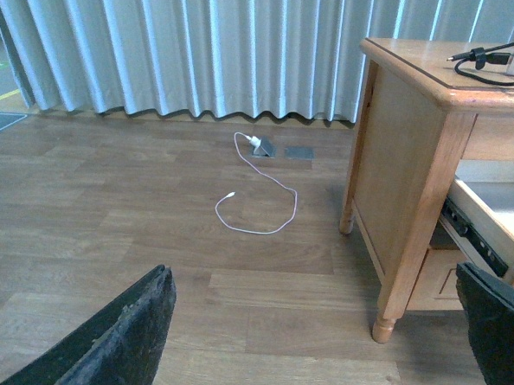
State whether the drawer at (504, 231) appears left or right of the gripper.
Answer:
right
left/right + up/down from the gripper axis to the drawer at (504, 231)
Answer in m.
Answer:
0.245 m right, 0.144 m down
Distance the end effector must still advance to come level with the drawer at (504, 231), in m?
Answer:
~0.240 m
